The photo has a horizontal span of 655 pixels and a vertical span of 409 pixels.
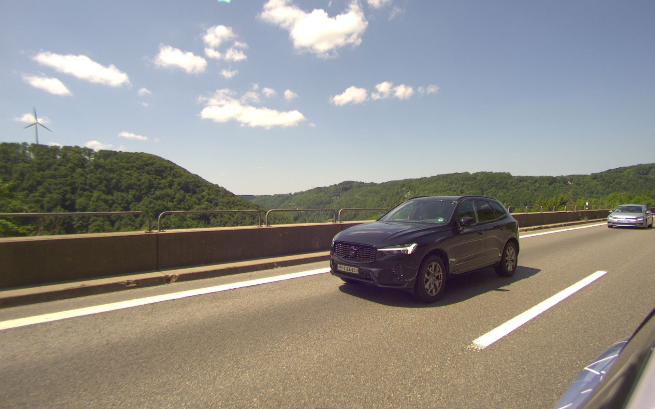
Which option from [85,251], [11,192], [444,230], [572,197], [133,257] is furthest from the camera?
[572,197]

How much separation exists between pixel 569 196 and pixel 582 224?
22.9 m

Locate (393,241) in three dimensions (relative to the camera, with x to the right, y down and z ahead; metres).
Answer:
(1.07, 0.59, 5.15)

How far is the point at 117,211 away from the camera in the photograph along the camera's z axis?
20.9 ft

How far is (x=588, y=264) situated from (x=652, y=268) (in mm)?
1143

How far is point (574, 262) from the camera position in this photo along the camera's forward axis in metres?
8.28

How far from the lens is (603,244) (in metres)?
12.0

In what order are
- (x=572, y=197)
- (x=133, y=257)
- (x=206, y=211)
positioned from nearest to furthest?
(x=133, y=257), (x=206, y=211), (x=572, y=197)

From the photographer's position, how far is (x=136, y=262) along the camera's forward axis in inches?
250

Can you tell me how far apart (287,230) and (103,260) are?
13.0 ft

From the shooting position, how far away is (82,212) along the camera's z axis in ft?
19.8

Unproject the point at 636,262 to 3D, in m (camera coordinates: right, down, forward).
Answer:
(7.72, 1.47, 8.35)

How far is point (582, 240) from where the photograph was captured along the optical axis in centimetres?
1295

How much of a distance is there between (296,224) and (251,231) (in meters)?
1.29

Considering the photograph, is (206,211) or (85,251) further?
(206,211)

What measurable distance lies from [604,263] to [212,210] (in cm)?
930

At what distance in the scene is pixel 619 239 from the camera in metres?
13.4

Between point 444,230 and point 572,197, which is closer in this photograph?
point 444,230

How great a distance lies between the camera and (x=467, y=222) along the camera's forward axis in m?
5.84

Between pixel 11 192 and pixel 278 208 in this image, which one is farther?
pixel 11 192

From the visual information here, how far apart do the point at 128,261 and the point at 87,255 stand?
637 millimetres

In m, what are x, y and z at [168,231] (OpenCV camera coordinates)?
(-3.09, 0.60, 6.74)

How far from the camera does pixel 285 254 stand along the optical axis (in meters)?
8.47
